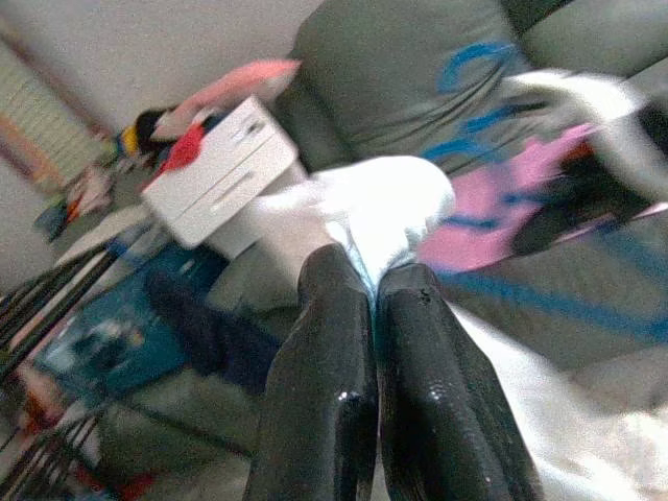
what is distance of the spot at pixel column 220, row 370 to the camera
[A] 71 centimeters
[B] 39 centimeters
A
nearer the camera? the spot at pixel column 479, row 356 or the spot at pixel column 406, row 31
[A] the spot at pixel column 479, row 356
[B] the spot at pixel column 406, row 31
A
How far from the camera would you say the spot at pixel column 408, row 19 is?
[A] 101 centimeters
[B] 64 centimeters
A
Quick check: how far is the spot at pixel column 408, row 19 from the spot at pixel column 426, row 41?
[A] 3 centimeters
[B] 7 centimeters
B
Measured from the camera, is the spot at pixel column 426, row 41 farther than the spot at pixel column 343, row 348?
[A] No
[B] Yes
B
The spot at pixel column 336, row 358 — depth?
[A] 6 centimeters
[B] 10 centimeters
A
